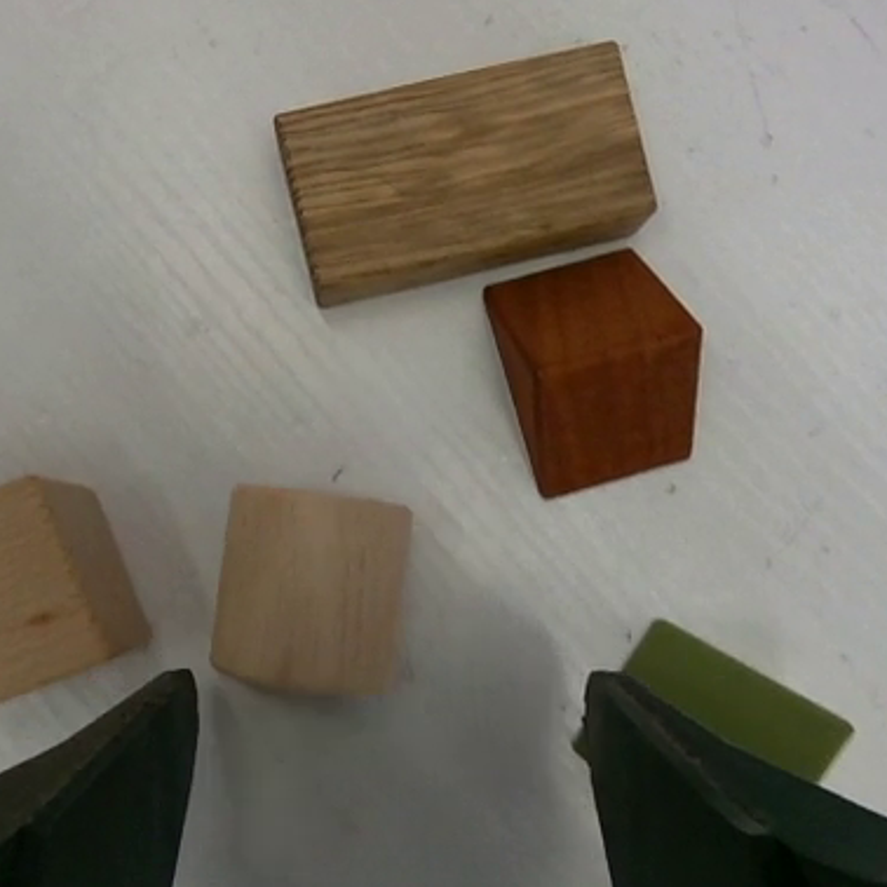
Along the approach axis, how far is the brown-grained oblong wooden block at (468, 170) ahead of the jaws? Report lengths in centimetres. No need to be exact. About 5cm.
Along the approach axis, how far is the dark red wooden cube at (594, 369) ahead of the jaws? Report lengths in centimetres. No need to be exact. About 4cm.
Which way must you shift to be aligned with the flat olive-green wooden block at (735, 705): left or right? Right.
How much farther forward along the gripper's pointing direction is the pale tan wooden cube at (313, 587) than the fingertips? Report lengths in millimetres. About 5mm.
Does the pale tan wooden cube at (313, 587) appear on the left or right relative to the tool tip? Left.
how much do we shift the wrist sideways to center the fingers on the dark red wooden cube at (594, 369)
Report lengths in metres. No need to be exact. Right 0.03m.
